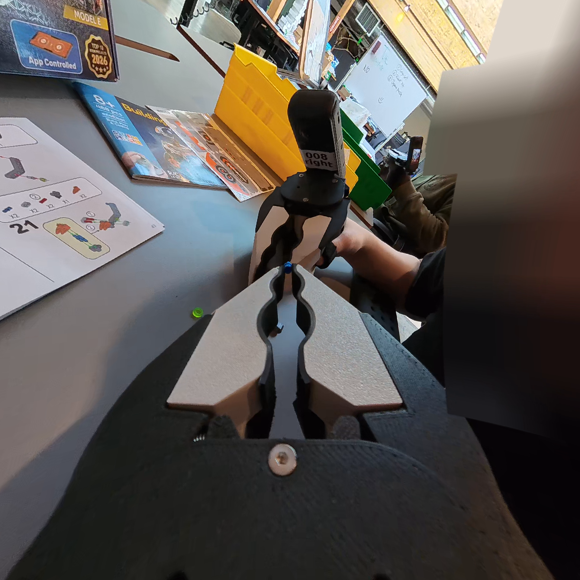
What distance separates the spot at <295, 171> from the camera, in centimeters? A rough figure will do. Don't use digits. forty-six centimetres
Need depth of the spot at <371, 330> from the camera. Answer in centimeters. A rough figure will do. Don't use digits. nine centimetres
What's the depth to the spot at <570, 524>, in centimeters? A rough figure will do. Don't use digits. twenty centimetres
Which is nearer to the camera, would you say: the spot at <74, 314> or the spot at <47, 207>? the spot at <74, 314>
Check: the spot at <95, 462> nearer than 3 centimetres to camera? nope
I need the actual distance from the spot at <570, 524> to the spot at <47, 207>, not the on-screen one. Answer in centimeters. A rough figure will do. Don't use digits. forty-six centimetres
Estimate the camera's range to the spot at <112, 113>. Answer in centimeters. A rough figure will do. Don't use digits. twenty-five centimetres
